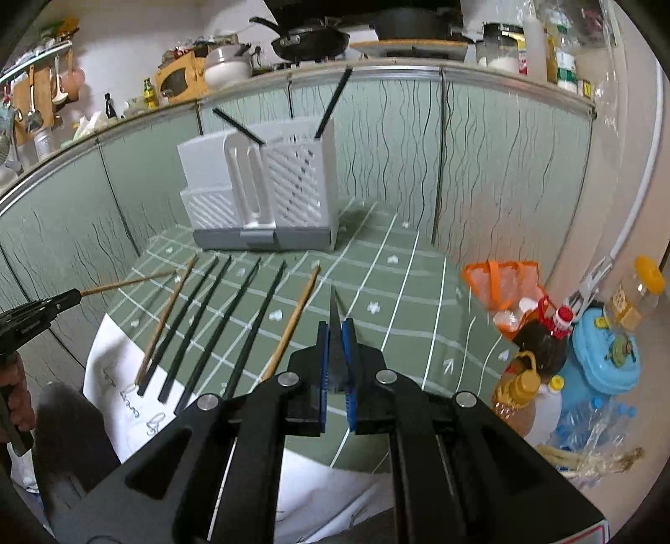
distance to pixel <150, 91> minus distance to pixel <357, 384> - 82.1 cm
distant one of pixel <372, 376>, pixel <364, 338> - pixel <364, 338>
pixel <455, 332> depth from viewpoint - 24.1 cm
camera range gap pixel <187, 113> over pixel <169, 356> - 52.4 cm
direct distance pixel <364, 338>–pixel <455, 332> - 9.7 cm
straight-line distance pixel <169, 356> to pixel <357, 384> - 26.1 cm
